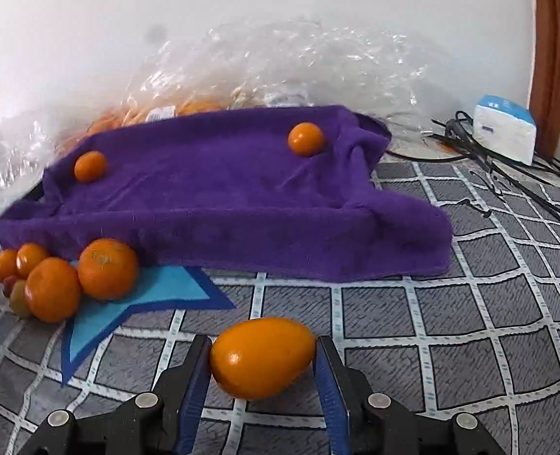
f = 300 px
Work out whether the surface at <342, 345> or the surface at <144, 413> is the more distant one. Reply in plain English.
the surface at <342, 345>
Give me the range from the camera to the surface at <463, 298>. A rough figure will do. Reply in plain English.
6 inches, roughly.
What distance is the surface at <315, 14> from the camera at? A rough figure will do. Reply in plain English.
Depth: 15 inches.
Camera distance of the surface at <100, 169>? A rough figure will do. Reply in plain English.
Somewhere near 12 inches.
Work out whether the surface at <355, 186> or the surface at <192, 411> is the more distant one. Reply in plain English.
The surface at <355, 186> is the farther one.
What's the spatial distance between the surface at <144, 413> and the surface at <315, 14>? A rough figure will do. Reply in plain English.
I'd say 20 inches.
